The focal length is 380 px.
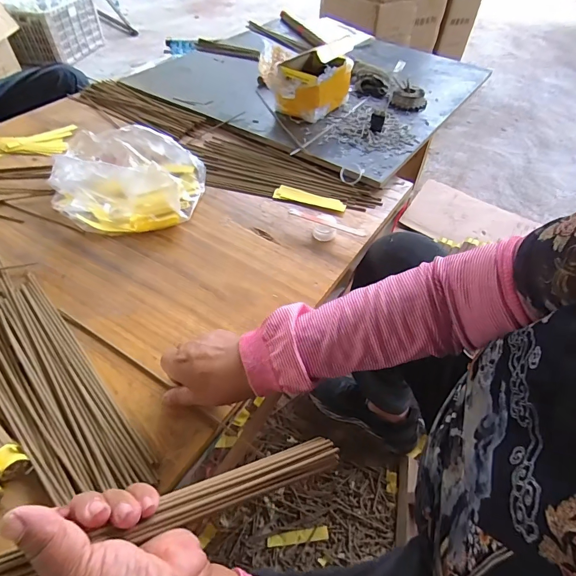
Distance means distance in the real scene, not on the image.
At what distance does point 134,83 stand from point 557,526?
1.033 m

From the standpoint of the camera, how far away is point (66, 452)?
0.363m

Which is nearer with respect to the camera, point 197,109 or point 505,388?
point 505,388

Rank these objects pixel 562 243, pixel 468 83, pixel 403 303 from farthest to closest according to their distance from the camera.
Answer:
pixel 468 83, pixel 403 303, pixel 562 243

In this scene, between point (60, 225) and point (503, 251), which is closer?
point (503, 251)

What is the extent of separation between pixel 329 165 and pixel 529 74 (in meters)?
2.143

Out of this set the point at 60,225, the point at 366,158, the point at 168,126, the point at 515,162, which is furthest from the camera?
the point at 515,162

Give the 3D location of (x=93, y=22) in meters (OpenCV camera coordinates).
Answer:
(-1.090, -1.491, 2.155)

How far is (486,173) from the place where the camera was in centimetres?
144.4

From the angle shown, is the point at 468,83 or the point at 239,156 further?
the point at 468,83

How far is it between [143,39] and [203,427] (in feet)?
8.477

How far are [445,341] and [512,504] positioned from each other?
148mm

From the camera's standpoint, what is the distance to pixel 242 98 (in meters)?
0.836

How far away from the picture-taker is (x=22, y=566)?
0.204 m

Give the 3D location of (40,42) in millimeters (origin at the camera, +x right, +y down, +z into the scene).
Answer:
(-1206, -1200, 1881)

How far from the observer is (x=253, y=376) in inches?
13.36

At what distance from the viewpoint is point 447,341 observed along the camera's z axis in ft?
1.123

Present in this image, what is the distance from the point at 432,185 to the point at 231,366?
122.7cm

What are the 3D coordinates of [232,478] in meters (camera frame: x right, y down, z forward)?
(-0.040, 0.136, 0.274)

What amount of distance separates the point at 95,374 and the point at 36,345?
0.271 feet

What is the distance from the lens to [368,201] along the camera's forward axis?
2.112 ft

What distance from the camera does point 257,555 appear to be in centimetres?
67.2

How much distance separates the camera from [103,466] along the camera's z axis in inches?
14.07
